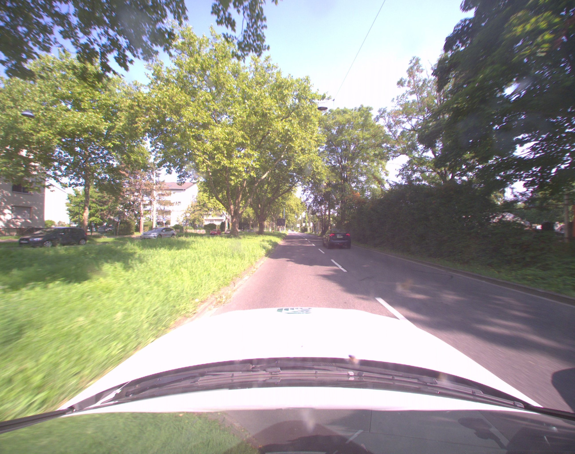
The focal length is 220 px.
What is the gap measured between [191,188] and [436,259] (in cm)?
6776

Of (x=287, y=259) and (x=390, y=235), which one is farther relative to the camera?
(x=390, y=235)

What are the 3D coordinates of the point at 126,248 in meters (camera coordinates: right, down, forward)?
(-7.12, 0.97, 9.26)

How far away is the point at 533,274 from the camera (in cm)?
532

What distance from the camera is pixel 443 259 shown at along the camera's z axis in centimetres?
894

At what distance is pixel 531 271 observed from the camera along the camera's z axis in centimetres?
554

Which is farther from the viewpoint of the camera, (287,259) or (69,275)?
(287,259)

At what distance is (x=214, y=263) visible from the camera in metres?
7.17

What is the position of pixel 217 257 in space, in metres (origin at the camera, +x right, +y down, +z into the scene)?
(-2.74, 1.16, 8.01)

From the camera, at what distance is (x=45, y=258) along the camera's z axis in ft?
21.6

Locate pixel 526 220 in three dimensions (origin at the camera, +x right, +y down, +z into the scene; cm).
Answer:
(709, -17, 648)

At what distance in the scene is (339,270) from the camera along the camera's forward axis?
8233mm

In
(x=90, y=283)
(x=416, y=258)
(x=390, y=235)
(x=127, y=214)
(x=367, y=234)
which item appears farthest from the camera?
(x=127, y=214)

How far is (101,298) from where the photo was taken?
12.1 feet

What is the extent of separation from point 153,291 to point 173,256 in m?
4.37

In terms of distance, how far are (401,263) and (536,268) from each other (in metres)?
4.25

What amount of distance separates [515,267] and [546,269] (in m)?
0.88

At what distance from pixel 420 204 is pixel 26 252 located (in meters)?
14.9

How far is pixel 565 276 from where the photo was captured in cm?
496

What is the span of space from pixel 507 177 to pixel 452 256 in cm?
354

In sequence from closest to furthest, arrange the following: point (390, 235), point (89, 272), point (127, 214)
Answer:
point (89, 272), point (390, 235), point (127, 214)

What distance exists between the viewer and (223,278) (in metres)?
5.64

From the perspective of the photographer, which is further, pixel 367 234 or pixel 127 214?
pixel 127 214
